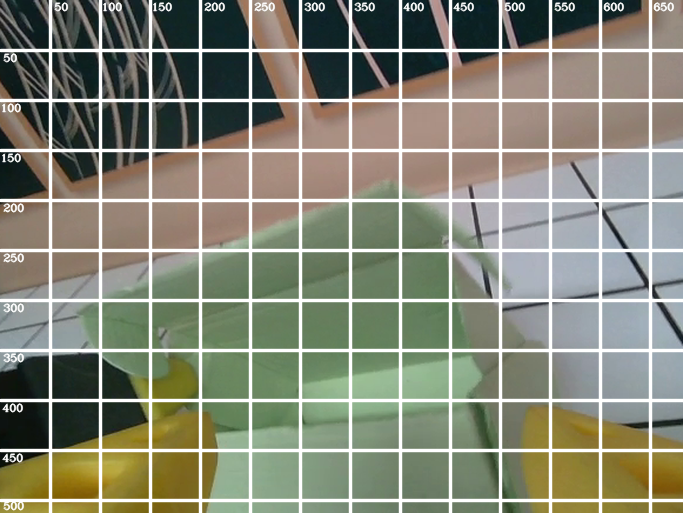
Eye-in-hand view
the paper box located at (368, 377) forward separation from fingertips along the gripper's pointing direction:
13.5 cm
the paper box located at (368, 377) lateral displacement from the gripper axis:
Right 0.4 cm
